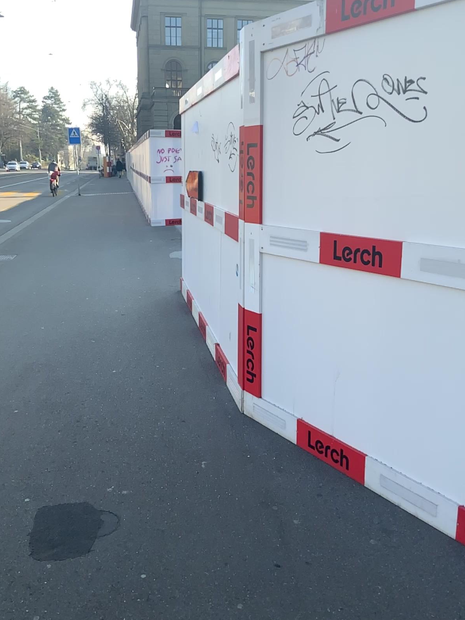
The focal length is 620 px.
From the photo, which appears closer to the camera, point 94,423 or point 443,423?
point 443,423

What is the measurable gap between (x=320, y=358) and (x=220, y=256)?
150cm

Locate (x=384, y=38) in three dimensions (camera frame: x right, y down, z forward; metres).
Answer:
(0.60, -1.06, 2.43)

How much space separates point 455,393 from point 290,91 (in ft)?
5.18

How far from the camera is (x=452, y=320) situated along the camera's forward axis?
2.36 metres

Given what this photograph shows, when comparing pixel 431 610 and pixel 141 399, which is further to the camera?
pixel 141 399

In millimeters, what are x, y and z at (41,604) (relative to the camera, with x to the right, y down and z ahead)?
(-641, 990, 2087)

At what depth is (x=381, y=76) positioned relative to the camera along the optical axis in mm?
2473

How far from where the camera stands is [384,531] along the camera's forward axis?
2512 mm

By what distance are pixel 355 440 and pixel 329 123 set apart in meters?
1.45

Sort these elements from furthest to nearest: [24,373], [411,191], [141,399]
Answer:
1. [24,373]
2. [141,399]
3. [411,191]

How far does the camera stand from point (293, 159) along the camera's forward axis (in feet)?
9.87

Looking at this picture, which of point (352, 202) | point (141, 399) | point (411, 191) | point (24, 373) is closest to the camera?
point (411, 191)

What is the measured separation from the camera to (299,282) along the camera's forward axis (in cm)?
312

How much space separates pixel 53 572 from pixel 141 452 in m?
0.98

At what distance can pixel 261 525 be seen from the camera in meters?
2.56

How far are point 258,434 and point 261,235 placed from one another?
1.09 metres

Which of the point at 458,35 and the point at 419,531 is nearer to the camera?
the point at 458,35

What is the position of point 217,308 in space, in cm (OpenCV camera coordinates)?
(-11, -1, 443)

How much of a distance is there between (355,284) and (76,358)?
2.62 meters

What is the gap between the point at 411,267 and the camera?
2.49m

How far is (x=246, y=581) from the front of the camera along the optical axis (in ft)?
7.27

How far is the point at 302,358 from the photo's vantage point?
317 cm
